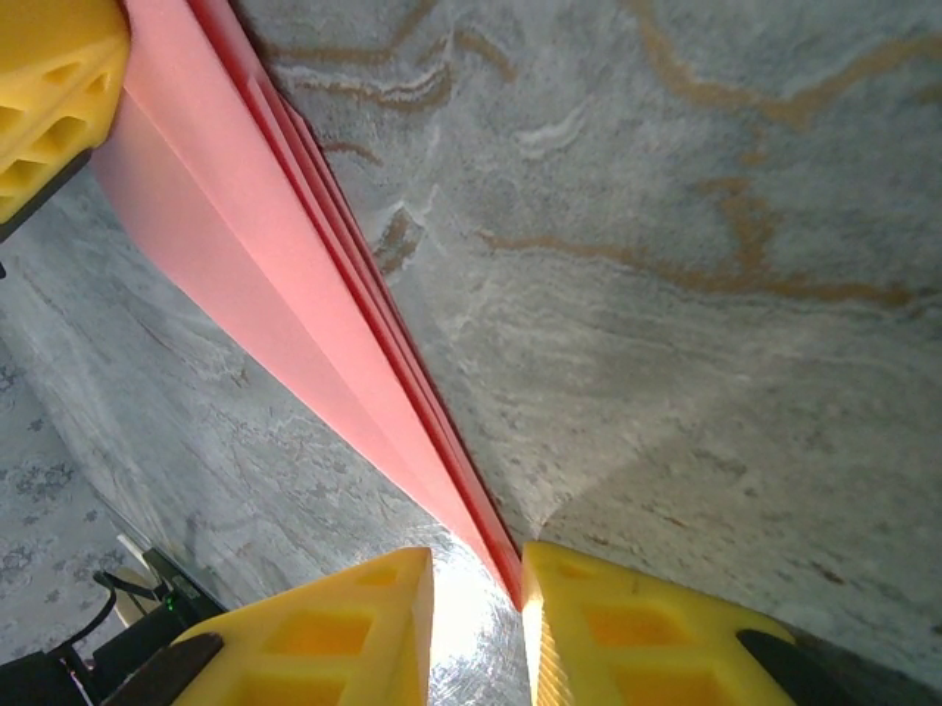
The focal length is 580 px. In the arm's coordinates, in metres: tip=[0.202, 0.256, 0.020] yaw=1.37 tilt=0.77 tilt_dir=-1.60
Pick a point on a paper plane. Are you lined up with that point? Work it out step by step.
Paper plane: pixel (250, 236)
Spot straight below the gripper: (498, 554)
Offset right in the picture ~ -0.060 m
Offset up in the picture ~ 0.042 m
Picture right, in the arm's axes = (cos(yaw), sin(yaw)) = (cos(1.37), sin(1.37)) = (0.199, 0.980)
Picture up, in the arm's axes = (-sin(yaw), cos(yaw)) = (-0.980, 0.199)
Move = offset right * picture right + offset up * picture up = -0.060 * (0.199, 0.980) + 0.042 * (-0.980, 0.199) = (-0.053, -0.050) m
Goal = tip + move = (0.202, 0.256) + (-0.053, -0.050) = (0.149, 0.206) m
Distance to move = sqrt((-0.053)**2 + (-0.050)**2) = 0.073 m
Lined up (within 0.02 m)? 0.073 >= 0.02, so no
